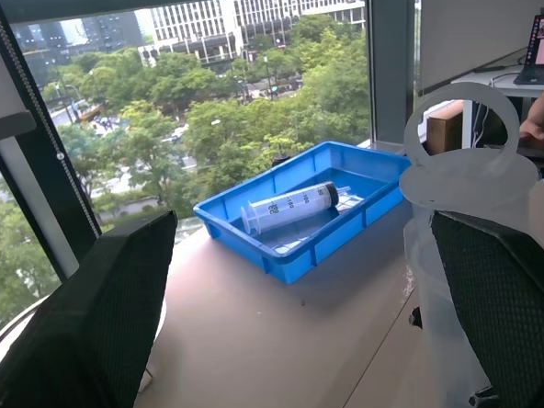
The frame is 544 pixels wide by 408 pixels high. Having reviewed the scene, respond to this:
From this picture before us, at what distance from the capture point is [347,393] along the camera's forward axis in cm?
32.7

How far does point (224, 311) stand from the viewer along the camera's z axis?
1.478ft

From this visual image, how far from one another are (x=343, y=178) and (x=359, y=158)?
0.048m

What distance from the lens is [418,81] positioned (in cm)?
103.8

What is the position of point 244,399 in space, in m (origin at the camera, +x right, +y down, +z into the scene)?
(-0.024, 0.182, 0.342)

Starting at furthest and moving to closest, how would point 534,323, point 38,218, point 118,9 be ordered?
point 118,9 → point 38,218 → point 534,323

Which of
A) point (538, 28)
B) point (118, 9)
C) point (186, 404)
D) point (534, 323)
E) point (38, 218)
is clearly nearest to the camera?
point (534, 323)

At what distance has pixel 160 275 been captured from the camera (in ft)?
0.279

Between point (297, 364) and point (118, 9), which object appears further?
point (118, 9)

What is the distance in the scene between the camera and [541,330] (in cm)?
6.1

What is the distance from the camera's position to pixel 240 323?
43.0 cm

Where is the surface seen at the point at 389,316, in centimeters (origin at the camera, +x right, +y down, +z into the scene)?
(12.7, 12.1, 39.5)

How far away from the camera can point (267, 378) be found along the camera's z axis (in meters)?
0.357

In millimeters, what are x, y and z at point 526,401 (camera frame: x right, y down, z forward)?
(45, 35, 64)

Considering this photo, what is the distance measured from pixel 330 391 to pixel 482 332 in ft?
0.961

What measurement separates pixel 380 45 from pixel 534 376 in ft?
3.694

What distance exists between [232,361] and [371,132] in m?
0.967

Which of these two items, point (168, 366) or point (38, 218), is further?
point (38, 218)

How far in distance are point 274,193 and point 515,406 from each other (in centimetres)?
63.2

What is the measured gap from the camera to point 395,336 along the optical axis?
36.9cm

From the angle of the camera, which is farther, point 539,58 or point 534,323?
point 539,58

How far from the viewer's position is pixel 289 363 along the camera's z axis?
0.367 metres

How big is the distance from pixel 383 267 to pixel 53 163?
18.21 inches
